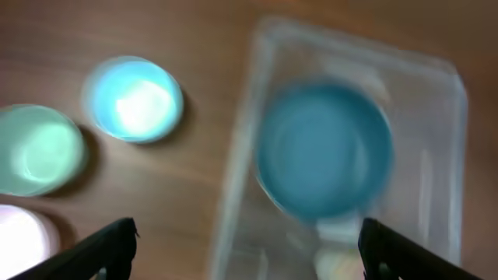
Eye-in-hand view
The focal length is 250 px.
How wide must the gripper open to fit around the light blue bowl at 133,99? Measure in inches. 6.3 in
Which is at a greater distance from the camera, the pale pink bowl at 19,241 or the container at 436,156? The container sits farther back.
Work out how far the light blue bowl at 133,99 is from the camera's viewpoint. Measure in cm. Looks like 40.3 cm.
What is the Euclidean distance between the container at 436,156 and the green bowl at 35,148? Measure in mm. Around 664 mm, point to point.
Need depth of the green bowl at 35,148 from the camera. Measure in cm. It's about 37.2 cm away.
